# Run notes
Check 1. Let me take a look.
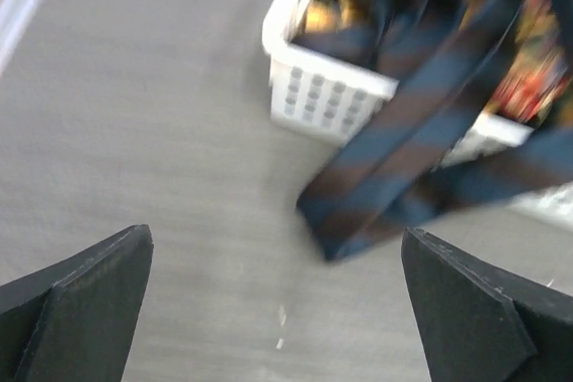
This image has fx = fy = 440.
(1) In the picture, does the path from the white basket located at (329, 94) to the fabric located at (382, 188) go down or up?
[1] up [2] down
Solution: [2]
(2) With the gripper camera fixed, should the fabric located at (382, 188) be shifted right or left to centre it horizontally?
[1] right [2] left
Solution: [2]
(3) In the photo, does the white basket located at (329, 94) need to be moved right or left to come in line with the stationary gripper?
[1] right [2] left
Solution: [2]
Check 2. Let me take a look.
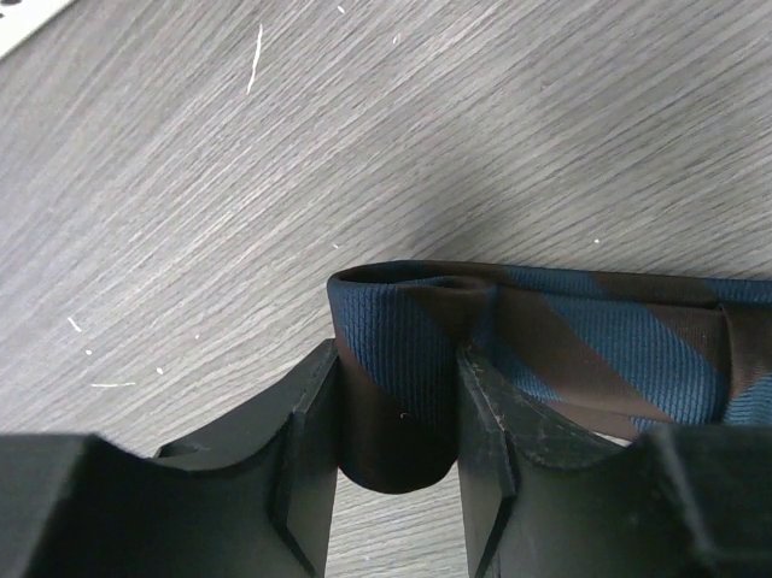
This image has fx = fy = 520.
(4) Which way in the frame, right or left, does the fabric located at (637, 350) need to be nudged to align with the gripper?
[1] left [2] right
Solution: [1]
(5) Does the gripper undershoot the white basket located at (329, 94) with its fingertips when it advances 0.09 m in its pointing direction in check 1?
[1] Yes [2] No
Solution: [1]
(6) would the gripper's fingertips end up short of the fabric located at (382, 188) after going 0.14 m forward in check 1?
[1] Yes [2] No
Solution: [2]
